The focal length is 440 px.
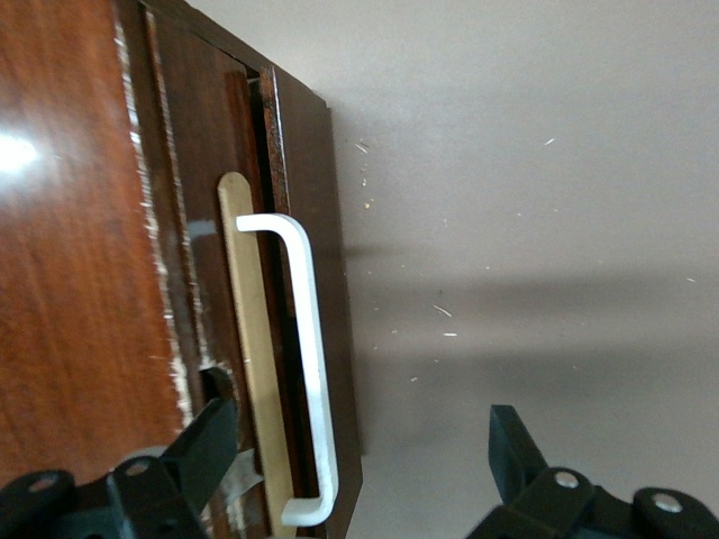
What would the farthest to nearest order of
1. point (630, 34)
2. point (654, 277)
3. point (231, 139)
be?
point (654, 277) > point (630, 34) > point (231, 139)

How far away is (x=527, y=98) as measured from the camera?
1.024 ft

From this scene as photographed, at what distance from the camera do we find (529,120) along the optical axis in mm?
314

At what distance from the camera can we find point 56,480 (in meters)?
0.11

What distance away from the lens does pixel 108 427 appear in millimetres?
178

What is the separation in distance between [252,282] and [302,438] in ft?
0.32

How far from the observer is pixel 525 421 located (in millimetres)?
360

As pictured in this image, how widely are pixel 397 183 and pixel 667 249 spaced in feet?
0.67

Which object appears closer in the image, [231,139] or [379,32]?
[231,139]

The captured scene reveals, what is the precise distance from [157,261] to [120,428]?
0.07 m

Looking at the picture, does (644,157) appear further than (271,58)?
No

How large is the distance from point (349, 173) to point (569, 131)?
0.538ft

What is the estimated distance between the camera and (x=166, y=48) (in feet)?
0.53

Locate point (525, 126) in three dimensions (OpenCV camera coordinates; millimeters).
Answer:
(118, -108, 316)

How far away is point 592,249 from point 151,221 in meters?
0.30

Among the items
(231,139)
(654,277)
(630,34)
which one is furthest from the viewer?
(654,277)

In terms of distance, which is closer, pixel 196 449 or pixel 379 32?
pixel 196 449

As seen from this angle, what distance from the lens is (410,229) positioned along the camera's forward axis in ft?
1.14

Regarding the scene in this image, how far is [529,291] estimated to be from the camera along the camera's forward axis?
0.34 meters

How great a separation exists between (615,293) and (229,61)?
0.30 metres

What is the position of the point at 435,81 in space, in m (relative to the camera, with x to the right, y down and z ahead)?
(0.054, -0.143, 0.322)

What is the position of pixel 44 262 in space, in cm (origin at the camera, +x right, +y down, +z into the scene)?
(-12.4, -0.5, 16.8)

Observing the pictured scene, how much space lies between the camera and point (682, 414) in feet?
1.10
